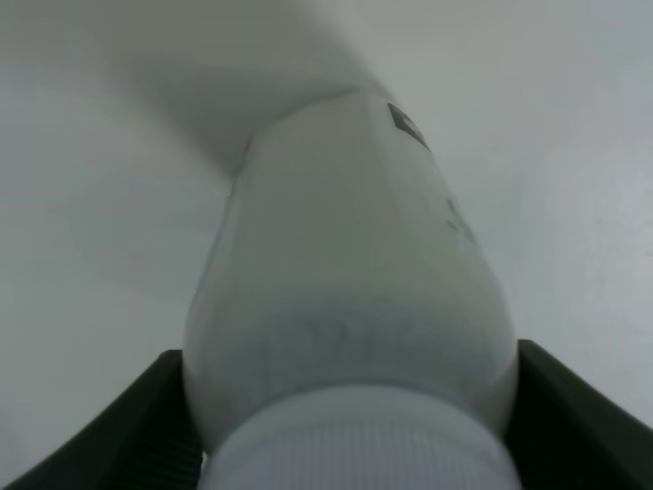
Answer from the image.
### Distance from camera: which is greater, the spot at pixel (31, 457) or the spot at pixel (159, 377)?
The spot at pixel (31, 457).

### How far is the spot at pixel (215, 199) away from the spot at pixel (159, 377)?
4.5 inches.

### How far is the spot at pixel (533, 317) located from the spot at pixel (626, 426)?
5.9 inches.

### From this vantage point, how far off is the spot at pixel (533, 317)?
9.0 inches.

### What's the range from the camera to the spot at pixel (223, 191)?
8.1 inches.

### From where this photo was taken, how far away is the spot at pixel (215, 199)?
8.1 inches.

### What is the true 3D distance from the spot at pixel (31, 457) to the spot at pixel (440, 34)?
9.2 inches.

